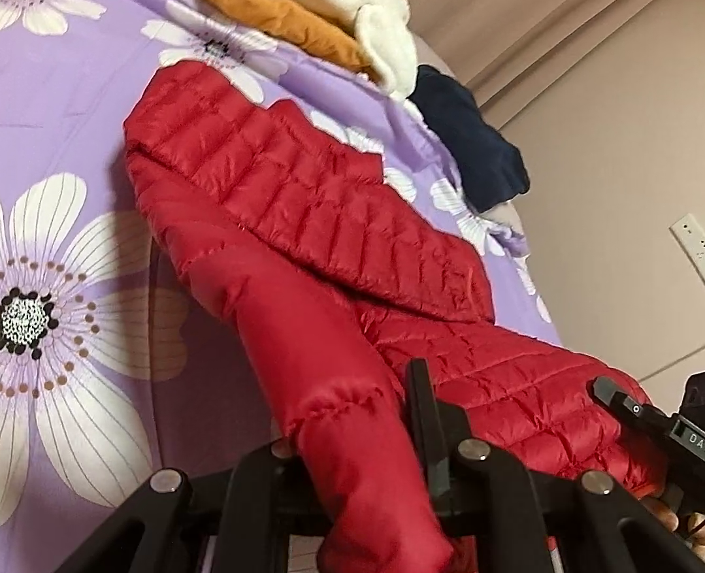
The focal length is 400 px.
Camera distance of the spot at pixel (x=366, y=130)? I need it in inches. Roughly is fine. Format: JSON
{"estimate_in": 27}
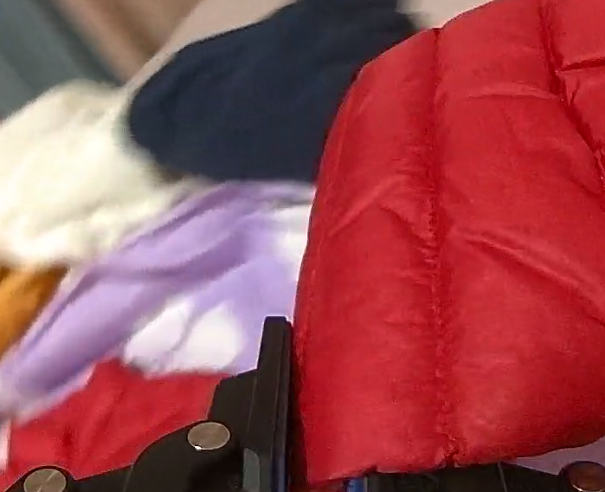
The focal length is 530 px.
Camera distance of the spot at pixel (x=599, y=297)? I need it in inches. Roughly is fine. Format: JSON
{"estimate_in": 3}
